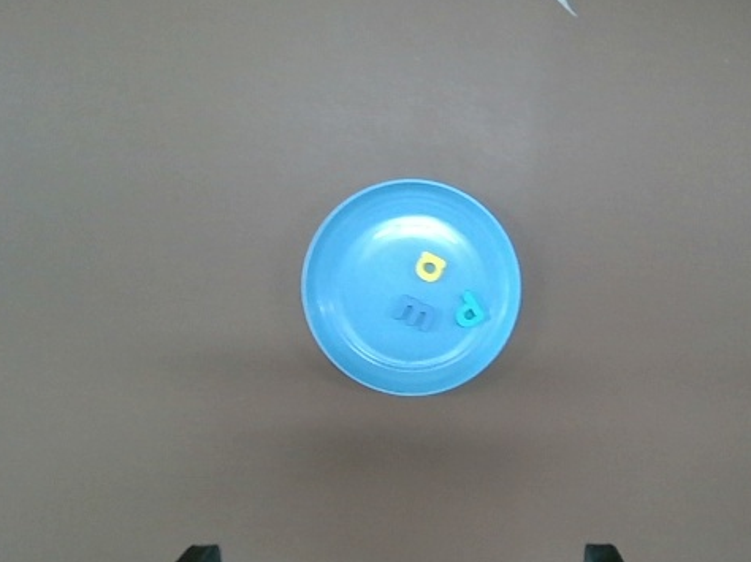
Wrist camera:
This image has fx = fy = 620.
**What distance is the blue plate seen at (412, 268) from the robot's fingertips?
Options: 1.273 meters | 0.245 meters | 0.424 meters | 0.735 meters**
0.424 meters

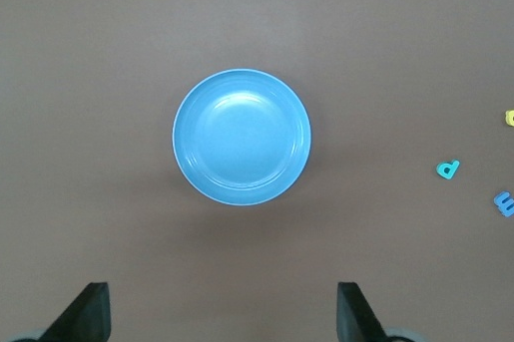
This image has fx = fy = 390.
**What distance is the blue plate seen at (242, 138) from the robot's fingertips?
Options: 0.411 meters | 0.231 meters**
0.411 meters

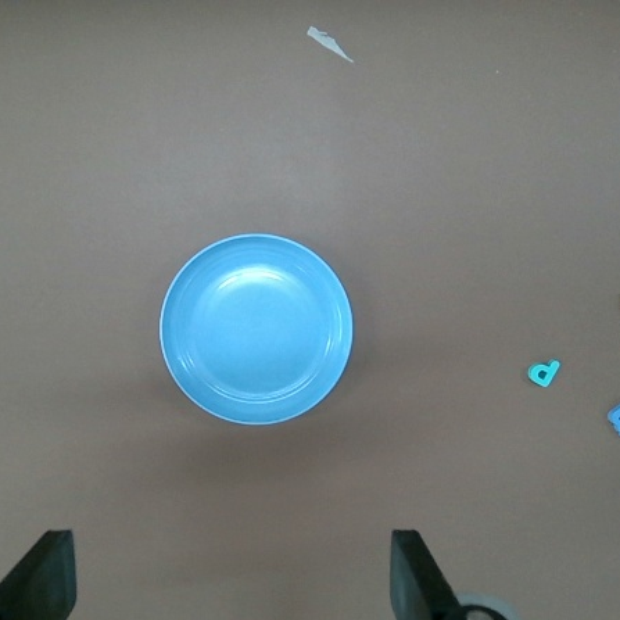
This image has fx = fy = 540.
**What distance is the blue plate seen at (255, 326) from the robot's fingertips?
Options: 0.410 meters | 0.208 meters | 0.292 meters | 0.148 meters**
0.410 meters

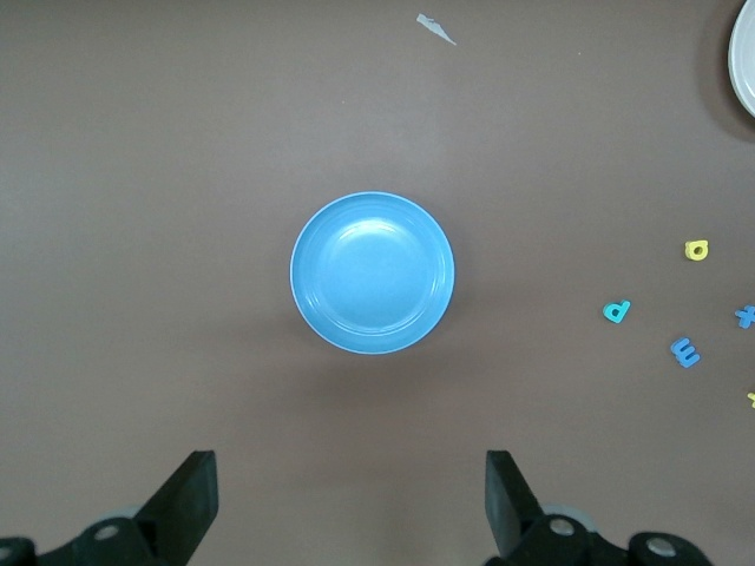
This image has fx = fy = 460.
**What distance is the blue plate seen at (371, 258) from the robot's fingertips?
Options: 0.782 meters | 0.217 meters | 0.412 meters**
0.412 meters

